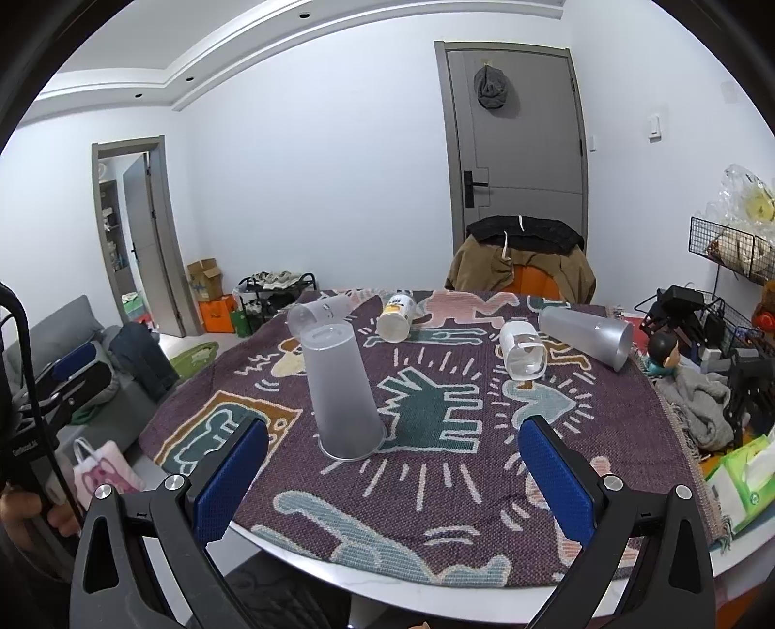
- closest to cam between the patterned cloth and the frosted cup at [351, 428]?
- The patterned cloth
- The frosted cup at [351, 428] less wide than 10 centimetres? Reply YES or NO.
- YES
